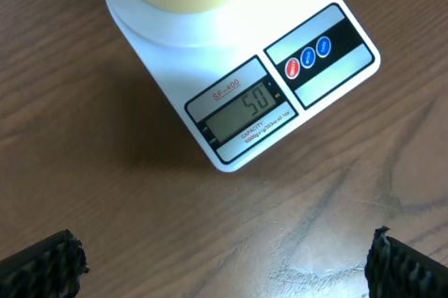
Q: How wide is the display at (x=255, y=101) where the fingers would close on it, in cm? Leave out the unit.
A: 2.0
